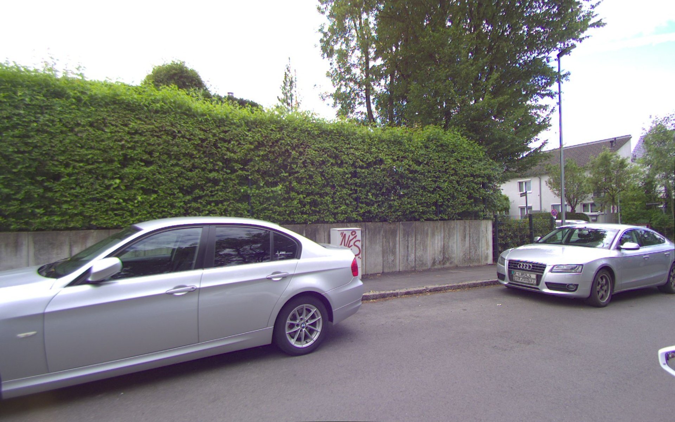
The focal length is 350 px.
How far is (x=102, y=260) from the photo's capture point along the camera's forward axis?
2670 mm

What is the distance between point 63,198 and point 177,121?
83.6 inches

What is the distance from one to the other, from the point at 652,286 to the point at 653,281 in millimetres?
718

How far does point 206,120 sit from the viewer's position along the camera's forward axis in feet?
21.8

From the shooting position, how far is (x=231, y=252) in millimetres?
4823

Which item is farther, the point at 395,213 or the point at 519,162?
the point at 519,162

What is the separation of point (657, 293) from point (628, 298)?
117 centimetres

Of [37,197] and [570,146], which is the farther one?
[570,146]

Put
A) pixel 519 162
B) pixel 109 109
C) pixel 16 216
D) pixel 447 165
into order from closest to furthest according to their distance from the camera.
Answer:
pixel 16 216 < pixel 109 109 < pixel 447 165 < pixel 519 162

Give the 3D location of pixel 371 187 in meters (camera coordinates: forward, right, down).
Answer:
(8.44, 0.77, -0.61)

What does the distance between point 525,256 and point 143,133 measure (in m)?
7.10

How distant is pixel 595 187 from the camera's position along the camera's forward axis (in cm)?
1983

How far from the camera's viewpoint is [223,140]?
23.9ft

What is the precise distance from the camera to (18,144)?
5097 mm

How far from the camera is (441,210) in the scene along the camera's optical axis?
9.57 m

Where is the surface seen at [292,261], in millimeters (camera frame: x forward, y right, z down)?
(3672, -505, 485)

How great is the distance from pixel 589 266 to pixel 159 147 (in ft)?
25.1

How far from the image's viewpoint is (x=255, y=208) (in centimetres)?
696

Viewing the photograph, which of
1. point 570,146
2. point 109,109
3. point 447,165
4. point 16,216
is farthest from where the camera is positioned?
point 570,146

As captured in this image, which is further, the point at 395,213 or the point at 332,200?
the point at 395,213

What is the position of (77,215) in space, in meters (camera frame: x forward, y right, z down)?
(5.59, -4.24, 0.04)

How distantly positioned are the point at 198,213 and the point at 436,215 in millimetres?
5907

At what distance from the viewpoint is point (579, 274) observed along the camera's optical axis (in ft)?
19.1
